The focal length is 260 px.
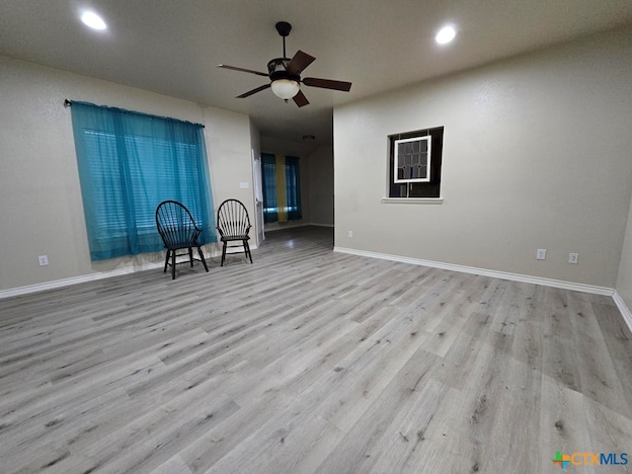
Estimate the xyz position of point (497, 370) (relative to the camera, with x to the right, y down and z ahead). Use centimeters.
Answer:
(110, 80, 154)

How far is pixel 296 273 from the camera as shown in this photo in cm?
347

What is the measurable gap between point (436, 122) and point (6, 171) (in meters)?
5.02

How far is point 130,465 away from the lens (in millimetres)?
1034

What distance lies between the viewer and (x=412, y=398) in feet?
4.42

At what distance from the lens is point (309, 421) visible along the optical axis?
1.22 meters

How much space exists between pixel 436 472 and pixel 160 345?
181cm

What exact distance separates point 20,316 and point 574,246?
5473 millimetres

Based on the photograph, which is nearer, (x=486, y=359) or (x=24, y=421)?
(x=24, y=421)

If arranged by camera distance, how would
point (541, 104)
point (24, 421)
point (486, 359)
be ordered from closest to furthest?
point (24, 421) → point (486, 359) → point (541, 104)

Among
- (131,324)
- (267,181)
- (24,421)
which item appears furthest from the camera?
(267,181)

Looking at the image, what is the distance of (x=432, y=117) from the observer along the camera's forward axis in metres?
3.48

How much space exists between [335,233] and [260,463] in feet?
13.1

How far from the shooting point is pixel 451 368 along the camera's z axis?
1569mm

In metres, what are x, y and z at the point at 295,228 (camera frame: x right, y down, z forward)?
(-0.66, -0.27, 8.32)

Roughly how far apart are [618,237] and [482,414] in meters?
2.64

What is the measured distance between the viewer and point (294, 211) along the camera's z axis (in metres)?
8.35

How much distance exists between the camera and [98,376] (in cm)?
157

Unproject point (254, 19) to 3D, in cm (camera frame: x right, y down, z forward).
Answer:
(-52, -186, 224)

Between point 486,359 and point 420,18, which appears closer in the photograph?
point 486,359

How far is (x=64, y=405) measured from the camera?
53.2 inches

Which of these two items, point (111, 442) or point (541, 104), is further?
point (541, 104)

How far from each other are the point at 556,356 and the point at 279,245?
453 centimetres
